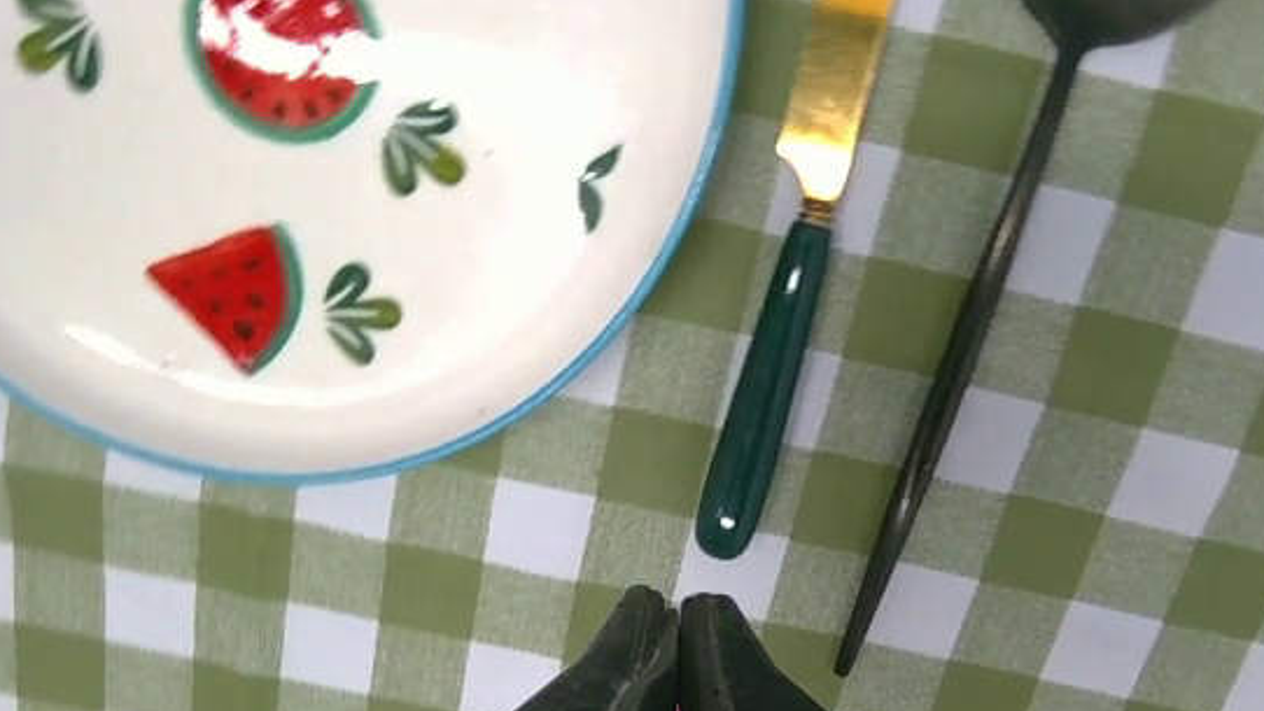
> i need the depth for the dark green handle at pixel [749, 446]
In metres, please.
0.216
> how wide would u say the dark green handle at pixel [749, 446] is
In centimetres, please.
1.3
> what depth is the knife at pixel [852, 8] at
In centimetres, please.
18.9
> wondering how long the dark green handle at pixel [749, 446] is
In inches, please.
3.2
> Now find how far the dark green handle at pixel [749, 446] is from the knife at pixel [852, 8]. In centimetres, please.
9.6
